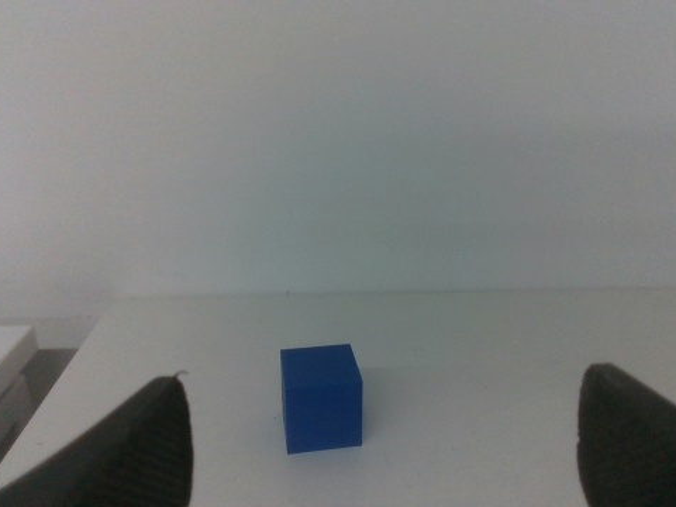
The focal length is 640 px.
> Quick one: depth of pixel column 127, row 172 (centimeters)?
60.5 cm
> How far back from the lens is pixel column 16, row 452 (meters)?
0.434 m
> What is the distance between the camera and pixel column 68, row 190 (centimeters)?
61.1 cm
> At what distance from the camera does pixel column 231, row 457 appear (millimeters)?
426 mm
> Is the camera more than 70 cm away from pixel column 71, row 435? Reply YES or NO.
NO
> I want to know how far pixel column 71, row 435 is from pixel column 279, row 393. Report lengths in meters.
0.146 m
